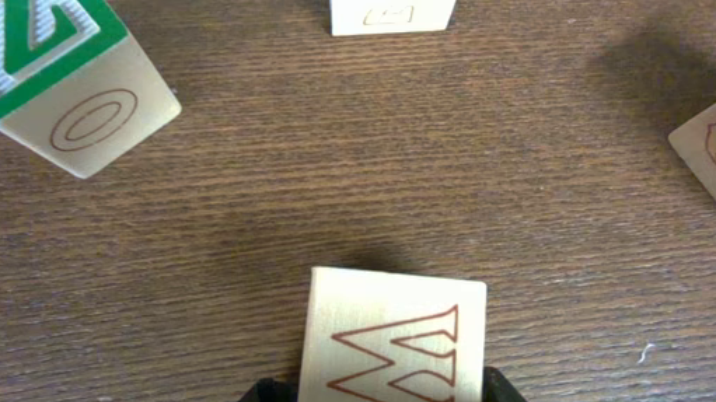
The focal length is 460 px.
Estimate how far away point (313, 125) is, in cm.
11.6
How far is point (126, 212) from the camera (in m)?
0.109
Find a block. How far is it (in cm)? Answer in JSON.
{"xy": [388, 397], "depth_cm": 7.9}
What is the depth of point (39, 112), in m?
0.084
